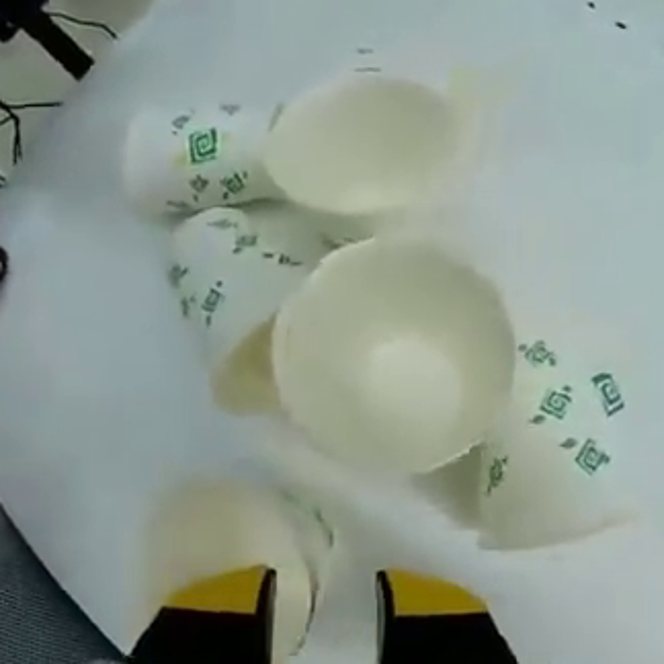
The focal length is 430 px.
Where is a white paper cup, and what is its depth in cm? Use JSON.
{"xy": [394, 343], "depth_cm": 14.1}
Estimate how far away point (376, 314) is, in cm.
14.1
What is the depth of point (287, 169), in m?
0.147
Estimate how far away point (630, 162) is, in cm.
19.1
